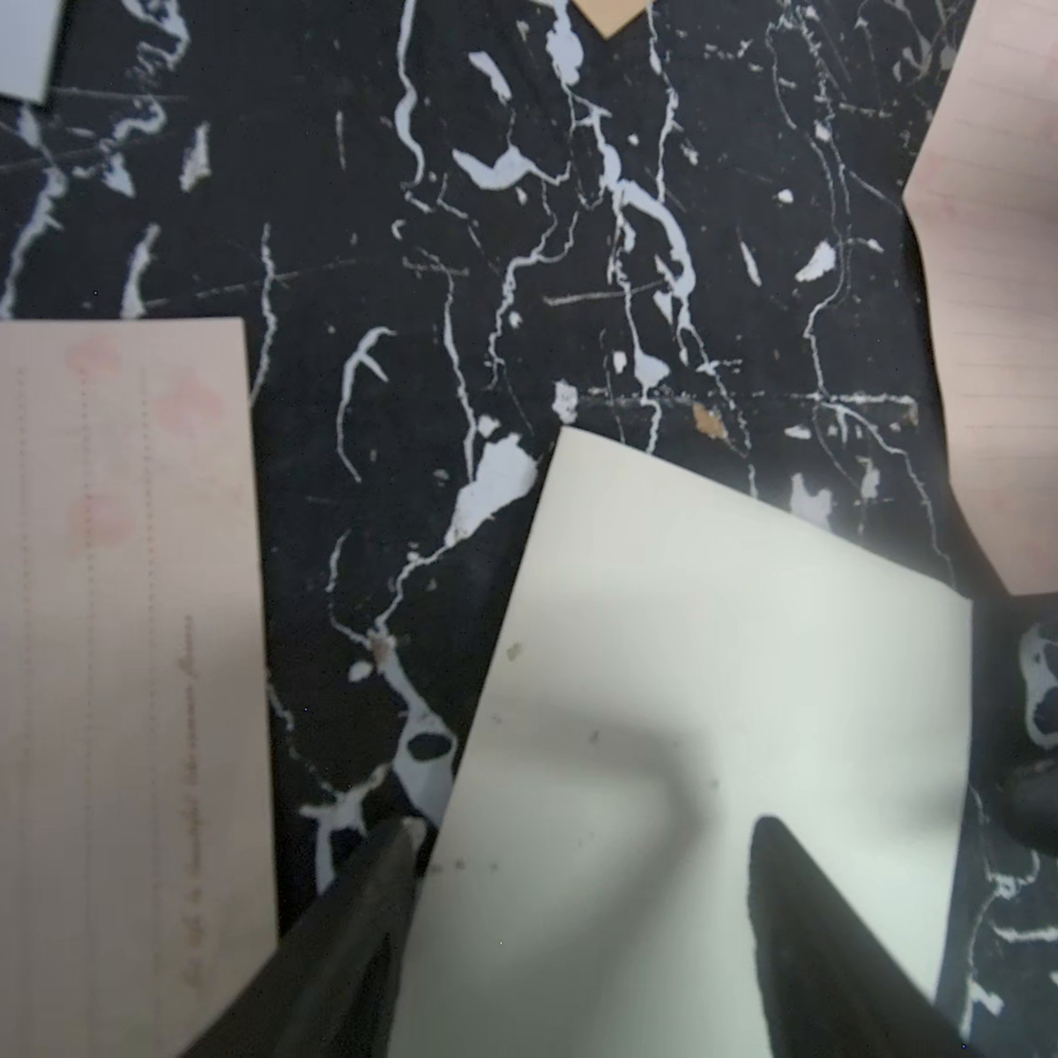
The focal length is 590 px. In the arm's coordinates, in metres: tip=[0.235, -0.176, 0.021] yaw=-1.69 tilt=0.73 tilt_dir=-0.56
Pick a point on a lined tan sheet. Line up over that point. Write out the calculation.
Lined tan sheet: pixel (16, 799)
Going straight down, the gripper lands at: (560, 827)
Error right in the image ≈ -0.080 m
Error up in the image ≈ 0.012 m
Image right, in the arm's axes = (cos(yaw), sin(yaw)) = (cos(-1.69), sin(-1.69)) = (-0.119, -0.993)
Image up, in the arm's axes = (-sin(yaw), cos(yaw)) = (0.993, -0.119)
Move = error right · image right + error up · image up = -0.080 · (-0.119, -0.993) + 0.012 · (0.993, -0.119) = (0.021, 0.078) m
Goal = tip + move = (0.235, -0.176) + (0.021, 0.078) = (0.256, -0.098) m
Length of the move = √(0.021² + 0.078²) = 0.081 m
Lined up already (within 0.02 m)? 0.081 ≥ 0.02, so no
